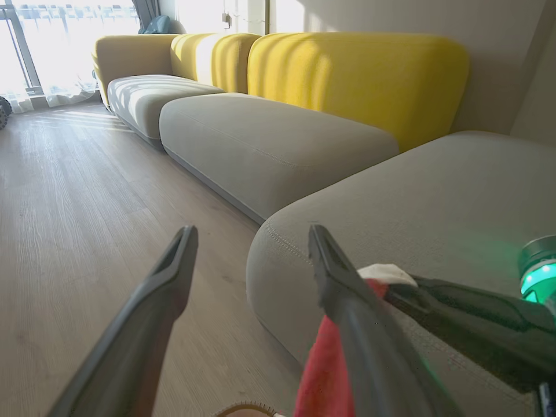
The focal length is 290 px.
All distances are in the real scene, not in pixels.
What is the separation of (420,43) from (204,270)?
1106 mm

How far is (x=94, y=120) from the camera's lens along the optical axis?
2.433 m

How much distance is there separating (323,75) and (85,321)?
131.4cm

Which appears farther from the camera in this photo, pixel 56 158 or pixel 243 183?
pixel 56 158

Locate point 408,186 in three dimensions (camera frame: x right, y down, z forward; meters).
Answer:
(0.299, -0.052, 0.668)

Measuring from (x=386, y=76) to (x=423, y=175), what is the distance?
1.849ft

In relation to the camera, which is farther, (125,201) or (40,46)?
(40,46)

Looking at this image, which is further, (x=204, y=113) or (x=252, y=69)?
(x=252, y=69)

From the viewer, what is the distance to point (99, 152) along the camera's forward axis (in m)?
1.806

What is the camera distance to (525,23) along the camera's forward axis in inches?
37.88

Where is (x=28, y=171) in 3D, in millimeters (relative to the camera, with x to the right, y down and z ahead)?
(-1471, -219, 1539)

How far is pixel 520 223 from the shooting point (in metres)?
0.555

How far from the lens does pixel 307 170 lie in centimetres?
84.8

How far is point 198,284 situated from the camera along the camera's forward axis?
882 mm

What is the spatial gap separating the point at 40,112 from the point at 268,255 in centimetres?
351.4

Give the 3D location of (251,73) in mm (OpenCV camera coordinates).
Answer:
(-168, -840, 1719)

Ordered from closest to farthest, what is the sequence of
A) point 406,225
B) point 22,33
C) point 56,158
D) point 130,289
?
point 406,225 < point 130,289 < point 56,158 < point 22,33

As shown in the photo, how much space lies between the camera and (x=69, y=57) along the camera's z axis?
285.0cm

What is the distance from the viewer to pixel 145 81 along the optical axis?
195.2cm

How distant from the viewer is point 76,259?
3.130ft

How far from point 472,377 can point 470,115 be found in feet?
3.856

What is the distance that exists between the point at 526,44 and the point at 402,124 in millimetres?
486

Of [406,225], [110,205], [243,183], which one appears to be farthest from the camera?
[110,205]
